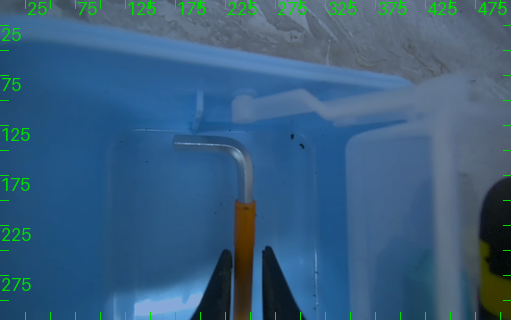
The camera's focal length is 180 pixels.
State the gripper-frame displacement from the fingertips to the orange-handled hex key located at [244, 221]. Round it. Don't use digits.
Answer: Right zero centimetres, up two centimetres, forward zero centimetres
